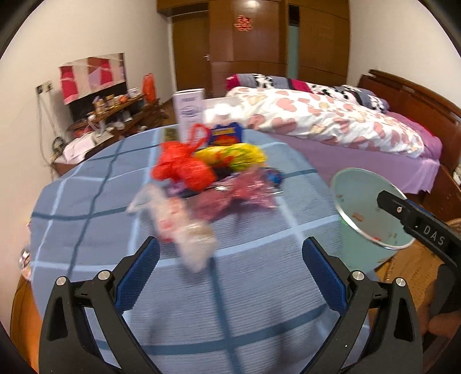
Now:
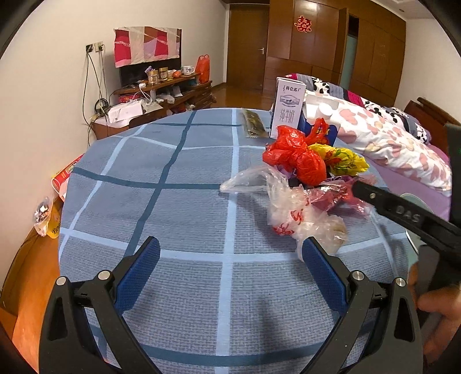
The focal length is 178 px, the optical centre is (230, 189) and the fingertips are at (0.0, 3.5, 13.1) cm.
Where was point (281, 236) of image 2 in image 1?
[166, 244]
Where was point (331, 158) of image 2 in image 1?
[222, 158]
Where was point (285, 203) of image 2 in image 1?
[160, 215]
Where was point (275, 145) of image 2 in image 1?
[160, 161]
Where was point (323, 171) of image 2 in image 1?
[206, 175]
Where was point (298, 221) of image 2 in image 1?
[168, 229]
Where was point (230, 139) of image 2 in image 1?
[147, 161]
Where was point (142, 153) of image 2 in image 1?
[78, 190]
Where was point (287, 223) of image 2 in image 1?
[161, 232]
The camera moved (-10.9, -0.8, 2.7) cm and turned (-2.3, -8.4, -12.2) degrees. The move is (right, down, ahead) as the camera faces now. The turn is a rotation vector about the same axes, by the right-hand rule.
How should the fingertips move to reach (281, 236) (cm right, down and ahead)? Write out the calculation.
Same point in image 1: (166, 244)
Lens distortion: too large to triangulate
Depth by eye ≈ 18.9 cm
Right of the camera ≈ 5.7 cm
Down from the camera ≈ 5.3 cm
Offset = (right, down, depth) - fingertips = (5.7, 5.3, 18.9) - (0.0, 3.5, 13.1) = (5.7, 1.8, 5.8) cm
Between the fingers? no
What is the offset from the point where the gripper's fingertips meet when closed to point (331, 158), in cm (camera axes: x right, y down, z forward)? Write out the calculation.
Same point in image 1: (222, 158)
Lens distortion: too large to triangulate
Depth by eye ≈ 22.5 cm
Right of the camera ≈ 14.6 cm
Down from the camera ≈ -4.5 cm
Offset = (right, down, depth) - fingertips = (14.6, -4.5, 22.5) - (0.0, 3.5, 13.1) = (14.6, -8.0, 9.4) cm
Between the fingers? no
